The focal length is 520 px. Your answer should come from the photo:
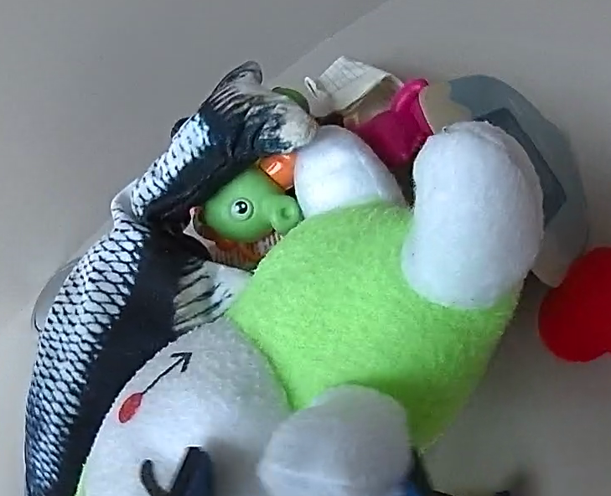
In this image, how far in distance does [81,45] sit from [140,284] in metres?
0.204

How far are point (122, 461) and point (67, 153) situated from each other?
0.267m

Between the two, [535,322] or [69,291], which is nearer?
[535,322]

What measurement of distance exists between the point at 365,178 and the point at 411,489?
0.362 ft

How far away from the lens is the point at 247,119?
0.614ft

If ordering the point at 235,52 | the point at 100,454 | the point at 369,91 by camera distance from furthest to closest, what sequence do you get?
the point at 235,52
the point at 369,91
the point at 100,454

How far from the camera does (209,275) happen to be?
18.4 centimetres

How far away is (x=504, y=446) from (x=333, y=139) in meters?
0.124

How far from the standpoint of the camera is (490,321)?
0.121m

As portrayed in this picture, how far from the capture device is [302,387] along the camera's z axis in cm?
11.7

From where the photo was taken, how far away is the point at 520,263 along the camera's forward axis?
11.3 centimetres

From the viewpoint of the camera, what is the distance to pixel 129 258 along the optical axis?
189mm

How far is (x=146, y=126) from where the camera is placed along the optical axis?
1.138 ft

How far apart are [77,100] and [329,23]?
197 mm

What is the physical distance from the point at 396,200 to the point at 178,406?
0.094 m

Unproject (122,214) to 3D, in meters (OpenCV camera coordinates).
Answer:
(-0.076, -0.016, 0.206)

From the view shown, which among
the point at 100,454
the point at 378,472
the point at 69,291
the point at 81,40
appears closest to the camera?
the point at 378,472

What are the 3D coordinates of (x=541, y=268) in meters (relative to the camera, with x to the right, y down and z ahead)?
(0.078, 0.005, 0.158)

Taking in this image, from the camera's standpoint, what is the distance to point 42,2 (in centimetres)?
26.8

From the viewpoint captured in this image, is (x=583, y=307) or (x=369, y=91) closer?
(x=583, y=307)

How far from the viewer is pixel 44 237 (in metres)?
0.342

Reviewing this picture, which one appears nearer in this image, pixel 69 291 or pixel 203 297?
pixel 203 297

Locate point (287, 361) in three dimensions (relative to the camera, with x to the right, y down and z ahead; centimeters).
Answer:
(-0.4, 2.7, 12.3)
